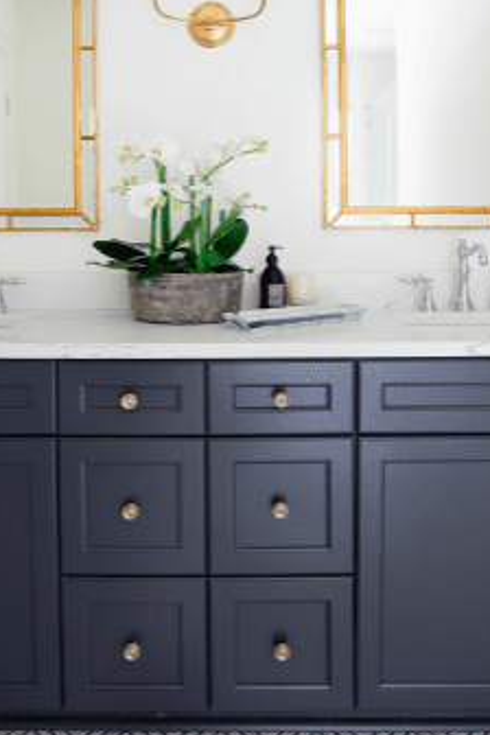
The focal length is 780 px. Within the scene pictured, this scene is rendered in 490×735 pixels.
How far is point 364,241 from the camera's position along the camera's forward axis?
7.22ft

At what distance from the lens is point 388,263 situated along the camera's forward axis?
2.21 meters

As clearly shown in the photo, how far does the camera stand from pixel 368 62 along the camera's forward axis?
6.89 ft

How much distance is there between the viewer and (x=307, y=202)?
2175mm

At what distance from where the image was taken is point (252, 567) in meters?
1.70

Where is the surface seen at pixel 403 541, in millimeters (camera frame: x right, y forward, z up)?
(330, 1708, -356)

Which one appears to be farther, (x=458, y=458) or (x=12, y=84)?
(x=12, y=84)

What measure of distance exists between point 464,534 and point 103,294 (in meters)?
1.12

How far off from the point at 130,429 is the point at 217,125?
3.14 ft

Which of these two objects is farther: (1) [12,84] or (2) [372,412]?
(1) [12,84]

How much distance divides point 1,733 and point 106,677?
31 centimetres

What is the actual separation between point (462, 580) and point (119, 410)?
2.64ft

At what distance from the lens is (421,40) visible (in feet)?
6.86

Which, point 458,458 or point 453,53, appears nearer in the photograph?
point 458,458

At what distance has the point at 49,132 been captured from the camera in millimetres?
2101

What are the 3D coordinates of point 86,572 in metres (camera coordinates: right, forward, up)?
(-0.34, 1.69, -0.42)

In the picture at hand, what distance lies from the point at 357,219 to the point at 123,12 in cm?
89

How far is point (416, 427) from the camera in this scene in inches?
65.8

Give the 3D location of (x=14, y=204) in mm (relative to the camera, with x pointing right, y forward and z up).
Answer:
(-657, 2140, 465)

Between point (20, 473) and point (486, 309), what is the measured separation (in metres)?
1.33

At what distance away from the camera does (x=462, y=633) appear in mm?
1746
